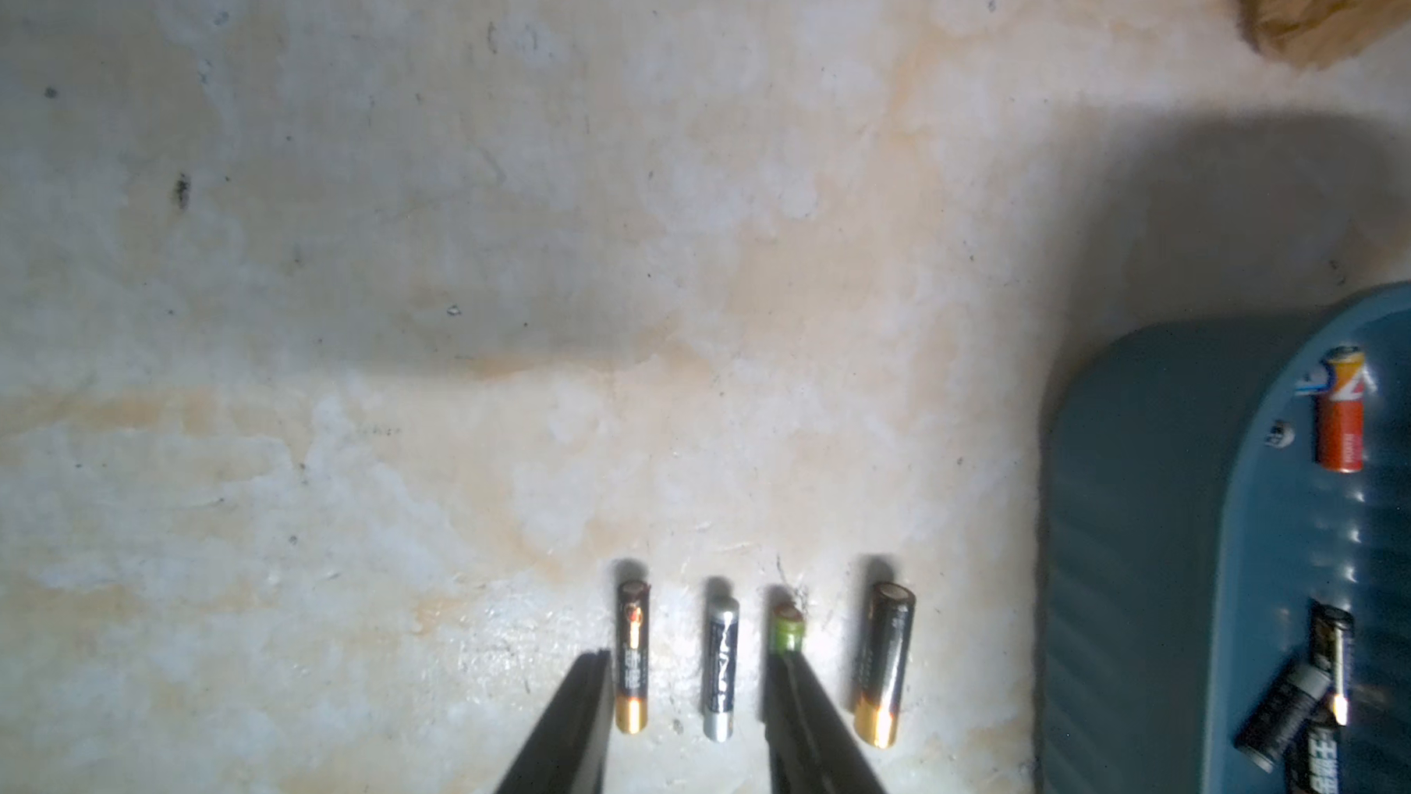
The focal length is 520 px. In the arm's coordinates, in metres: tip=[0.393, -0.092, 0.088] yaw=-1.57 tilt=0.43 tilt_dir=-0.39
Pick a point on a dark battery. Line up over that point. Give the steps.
Dark battery: pixel (1295, 692)
Going straight down, the gripper lands at: (663, 531)
Offset right in the picture ≈ 0.253 m
Offset up in the picture ≈ -0.078 m
Picture right, in the arm's axes = (cos(yaw), sin(yaw)) = (cos(-1.57), sin(-1.57)) = (0.001, -1.000)
Picture up, in the arm's axes = (-sin(yaw), cos(yaw)) = (1.000, 0.001)
Move = offset right × picture right + offset up × picture up = 0.253 × (0.001, -1.000) + (-0.078) × (1.000, 0.001) = (-0.078, -0.253) m
Target = tip + move = (0.393, -0.092) + (-0.078, -0.253) = (0.315, -0.345) m
Length of the move = √((-0.078)² + (-0.253)²) = 0.265 m
Lined up before moving (within 0.02 m)? 0.265 ≥ 0.02, so no
